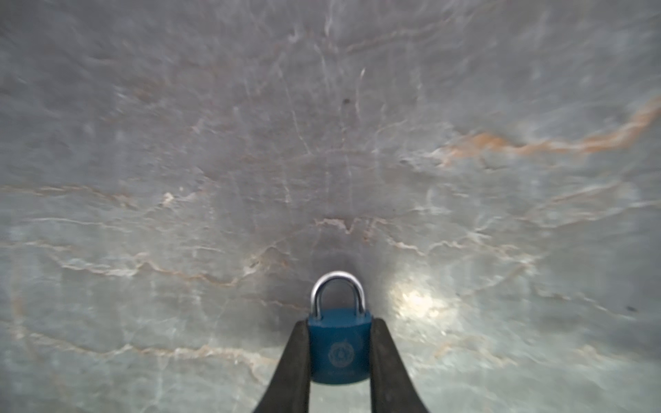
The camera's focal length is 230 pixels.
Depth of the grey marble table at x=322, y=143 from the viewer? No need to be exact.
9cm

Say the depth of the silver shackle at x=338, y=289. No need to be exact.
10cm

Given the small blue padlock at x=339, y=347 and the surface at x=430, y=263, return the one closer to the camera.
the small blue padlock at x=339, y=347

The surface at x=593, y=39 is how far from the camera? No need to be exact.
9cm

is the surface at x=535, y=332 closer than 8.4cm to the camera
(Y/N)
N

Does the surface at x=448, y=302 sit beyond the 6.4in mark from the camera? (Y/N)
N

